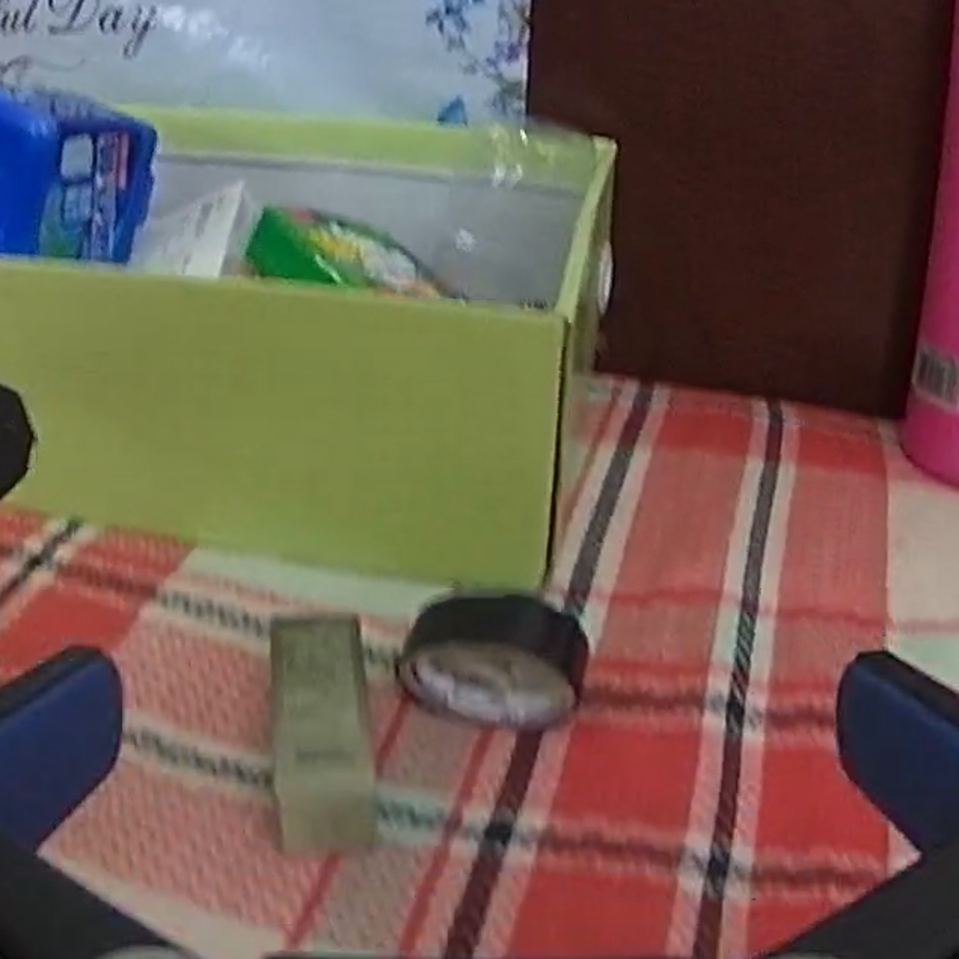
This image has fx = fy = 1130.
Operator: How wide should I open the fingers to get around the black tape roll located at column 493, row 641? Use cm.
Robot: approximately 4.5 cm
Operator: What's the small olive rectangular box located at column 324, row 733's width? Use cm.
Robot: approximately 2.3 cm
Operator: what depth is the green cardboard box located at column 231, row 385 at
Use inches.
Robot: approximately 11.7 in
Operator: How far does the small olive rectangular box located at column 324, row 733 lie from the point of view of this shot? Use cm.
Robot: approximately 23.8 cm
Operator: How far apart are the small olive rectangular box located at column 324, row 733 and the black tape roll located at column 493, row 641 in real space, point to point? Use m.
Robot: approximately 0.048 m
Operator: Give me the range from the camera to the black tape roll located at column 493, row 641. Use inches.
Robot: approximately 10.3 in
